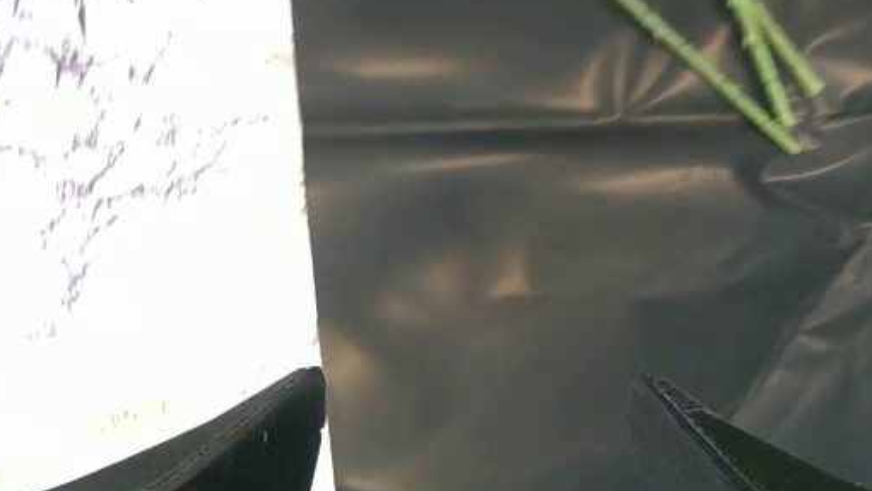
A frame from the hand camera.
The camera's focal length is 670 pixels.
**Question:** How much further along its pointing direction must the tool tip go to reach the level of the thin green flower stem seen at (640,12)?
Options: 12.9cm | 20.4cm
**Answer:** 20.4cm

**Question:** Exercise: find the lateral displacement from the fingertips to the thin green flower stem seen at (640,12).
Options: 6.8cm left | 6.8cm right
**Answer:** 6.8cm right

